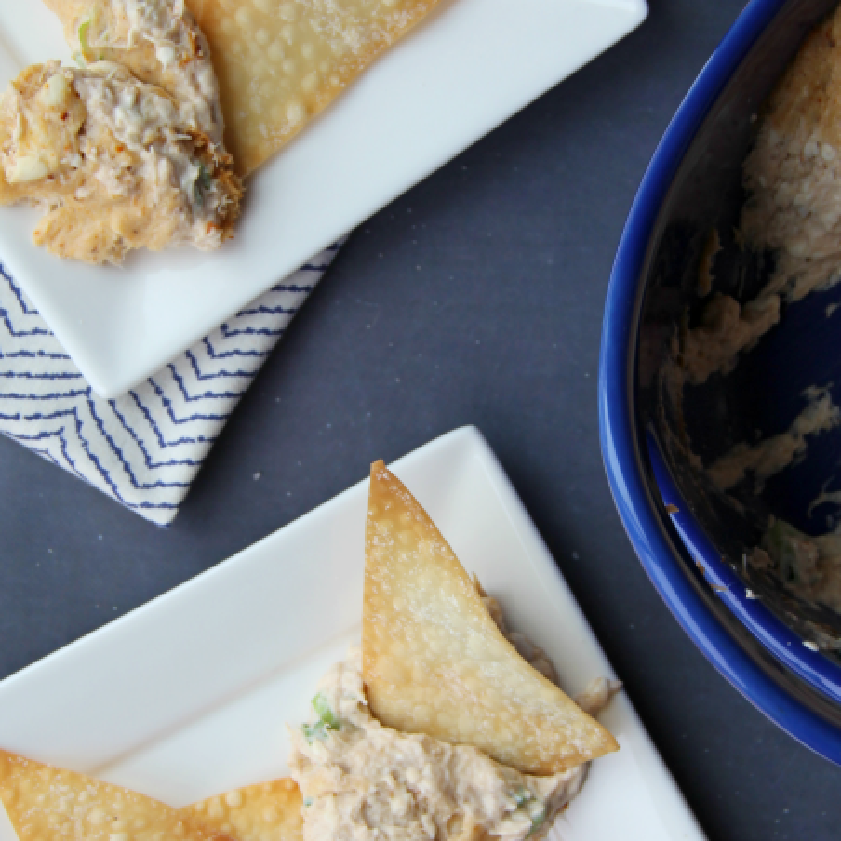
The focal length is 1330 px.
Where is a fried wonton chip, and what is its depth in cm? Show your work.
Pixel: (453, 652)
Edge pixels: (371, 469), (546, 771)
Apparent size = √((546 - 371)² + (771 - 469)²) = 349 px
Real size ≈ 10.3 cm
Depth = focal length × real size / apparent size = 1330 × 10.3 / 349 = 39.3 cm
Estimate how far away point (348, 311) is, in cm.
42.8
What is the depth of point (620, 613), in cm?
43.2
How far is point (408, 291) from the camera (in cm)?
42.7
